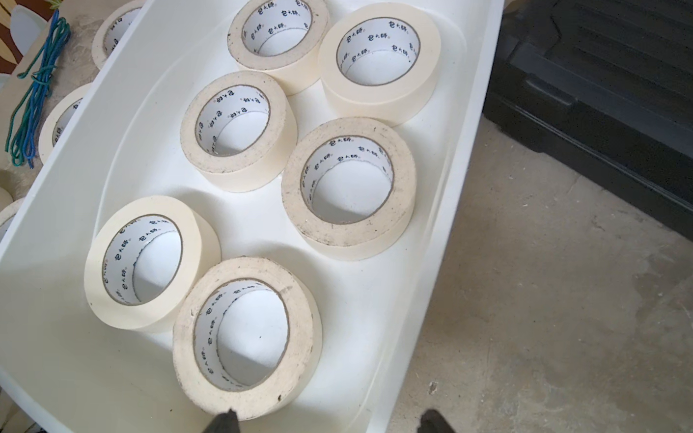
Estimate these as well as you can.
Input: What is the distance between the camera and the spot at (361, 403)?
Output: 23.4 cm.
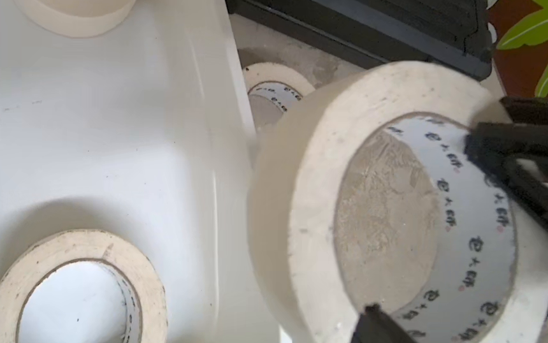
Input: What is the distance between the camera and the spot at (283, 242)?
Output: 15.3 cm.
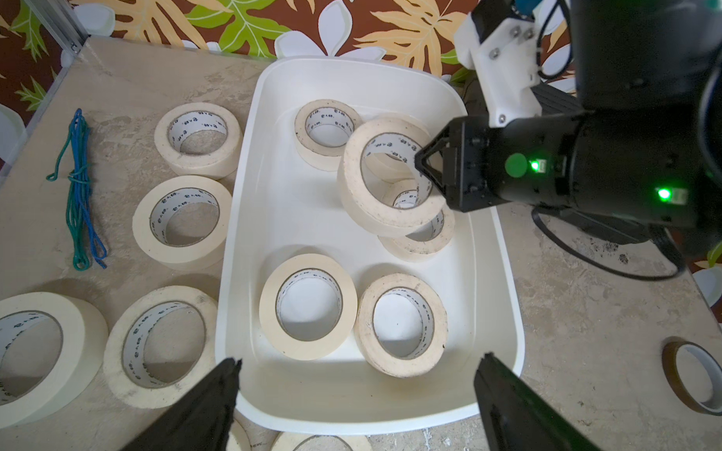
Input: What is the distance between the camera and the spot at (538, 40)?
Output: 19.6 cm.
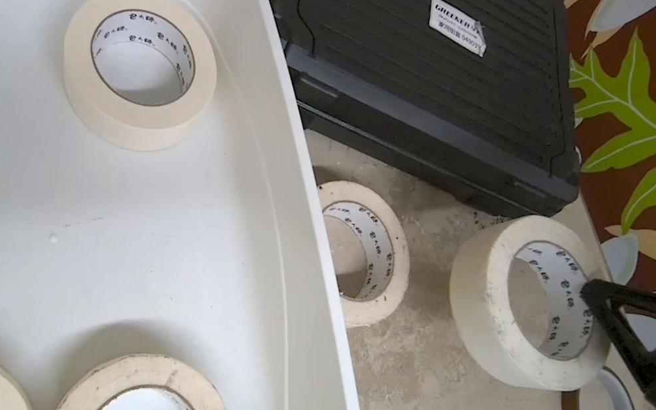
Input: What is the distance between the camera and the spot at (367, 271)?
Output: 42.6 cm.
